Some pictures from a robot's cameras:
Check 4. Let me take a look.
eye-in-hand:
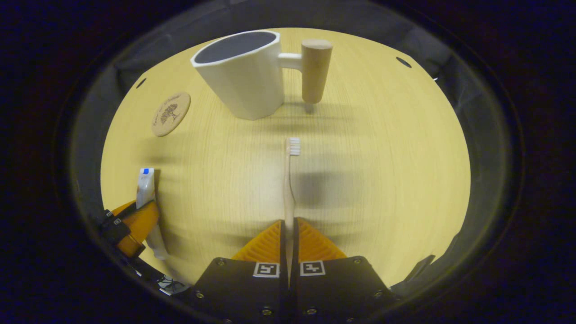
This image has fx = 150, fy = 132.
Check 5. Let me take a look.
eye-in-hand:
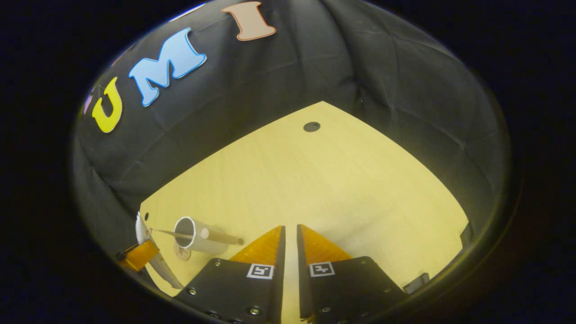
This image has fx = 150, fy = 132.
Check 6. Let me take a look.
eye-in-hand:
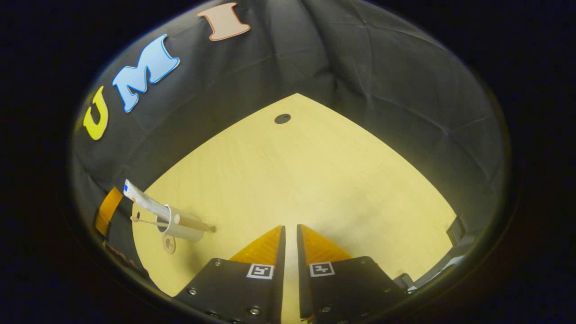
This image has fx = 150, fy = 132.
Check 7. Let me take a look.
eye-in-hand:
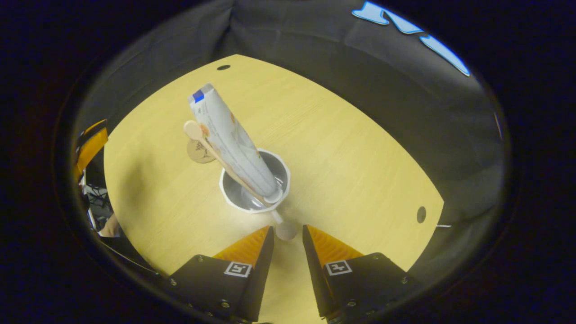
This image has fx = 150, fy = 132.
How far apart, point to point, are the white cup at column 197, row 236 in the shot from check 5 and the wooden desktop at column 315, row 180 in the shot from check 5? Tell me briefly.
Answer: Straight line: 0.282 metres.
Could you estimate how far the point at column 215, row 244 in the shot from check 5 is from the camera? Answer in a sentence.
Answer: That's 0.255 metres.
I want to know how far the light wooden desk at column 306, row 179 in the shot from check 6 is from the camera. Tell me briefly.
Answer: 0.311 metres, roughly.
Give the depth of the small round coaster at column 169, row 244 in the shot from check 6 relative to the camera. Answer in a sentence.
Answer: That's 0.313 metres.
